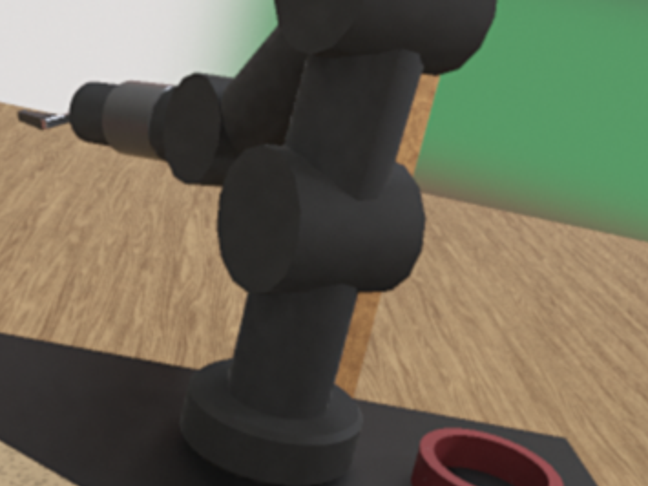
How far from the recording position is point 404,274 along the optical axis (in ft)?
2.01

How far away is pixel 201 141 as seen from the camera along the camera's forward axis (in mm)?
761

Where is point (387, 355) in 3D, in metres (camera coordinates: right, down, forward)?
(0.182, 0.320, 2.860)

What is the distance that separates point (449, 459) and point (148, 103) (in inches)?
14.78

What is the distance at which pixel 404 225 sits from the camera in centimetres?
59.5

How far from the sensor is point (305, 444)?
592 millimetres

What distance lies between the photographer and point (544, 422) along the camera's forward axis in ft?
8.73

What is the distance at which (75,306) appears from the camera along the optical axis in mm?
2657

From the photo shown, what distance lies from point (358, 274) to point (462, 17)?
0.16 meters

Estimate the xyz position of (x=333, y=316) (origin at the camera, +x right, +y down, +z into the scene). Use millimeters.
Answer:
(5, 44, 598)

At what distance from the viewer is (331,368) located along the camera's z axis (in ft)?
2.02

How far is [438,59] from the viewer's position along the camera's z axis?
0.57 m

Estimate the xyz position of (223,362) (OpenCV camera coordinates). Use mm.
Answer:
(-67, 79, 667)

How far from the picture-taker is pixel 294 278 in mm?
565
